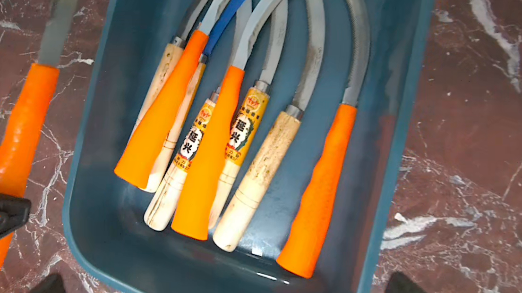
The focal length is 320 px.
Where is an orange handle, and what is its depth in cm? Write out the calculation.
Position in the image: (298, 258)
Opposite edges: (292, 272), (356, 114)
Size in the image = √((356 - 292)² + (272 - 114)²) = 170 px
True size ≈ 14.1 cm
Depth = focal length · true size / size in the image = 320 · 14.1 / 170 = 26.5 cm
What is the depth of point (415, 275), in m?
0.272
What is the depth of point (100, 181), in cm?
30.5
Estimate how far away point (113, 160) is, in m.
0.318
